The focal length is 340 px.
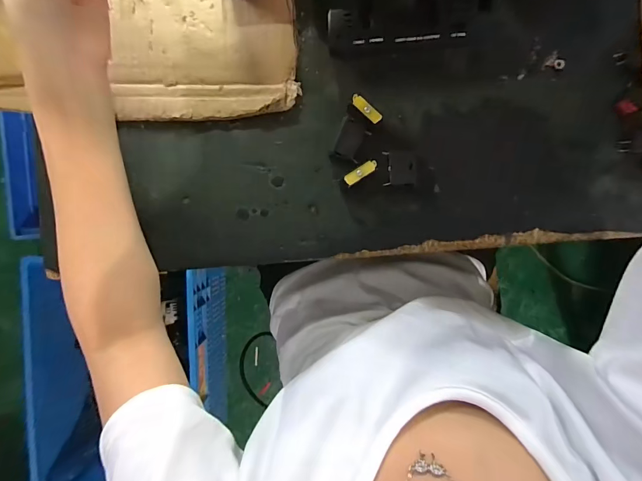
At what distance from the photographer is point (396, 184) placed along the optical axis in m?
0.310

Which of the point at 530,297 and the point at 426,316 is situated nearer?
the point at 426,316

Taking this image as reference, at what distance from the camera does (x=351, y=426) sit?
0.762ft

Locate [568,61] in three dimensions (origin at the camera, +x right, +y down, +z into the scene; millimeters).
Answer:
(220, -160, 305)

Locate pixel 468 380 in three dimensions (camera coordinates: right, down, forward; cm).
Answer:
(10.5, 9.9, 24.3)

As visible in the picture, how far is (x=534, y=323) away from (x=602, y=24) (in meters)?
0.900

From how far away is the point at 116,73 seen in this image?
0.313 metres

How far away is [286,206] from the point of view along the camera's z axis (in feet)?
1.045

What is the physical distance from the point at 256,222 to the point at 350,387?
165 mm

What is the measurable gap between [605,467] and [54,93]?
1.302 feet

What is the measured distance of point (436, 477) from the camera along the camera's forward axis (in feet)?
0.646

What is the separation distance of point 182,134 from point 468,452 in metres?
0.334

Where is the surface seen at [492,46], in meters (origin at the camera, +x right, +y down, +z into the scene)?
(0.151, -0.170, 0.300)

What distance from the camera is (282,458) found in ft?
0.727

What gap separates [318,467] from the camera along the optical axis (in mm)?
215

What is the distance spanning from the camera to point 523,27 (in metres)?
0.297

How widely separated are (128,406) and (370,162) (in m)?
0.267

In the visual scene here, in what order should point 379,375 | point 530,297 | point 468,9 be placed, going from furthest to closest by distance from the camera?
point 530,297 > point 468,9 > point 379,375

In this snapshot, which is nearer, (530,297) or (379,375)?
(379,375)

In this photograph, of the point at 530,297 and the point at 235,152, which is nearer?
the point at 235,152

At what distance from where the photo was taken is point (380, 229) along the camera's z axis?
12.44 inches

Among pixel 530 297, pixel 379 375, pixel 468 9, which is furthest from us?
pixel 530 297

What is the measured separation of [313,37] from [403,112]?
10.8cm
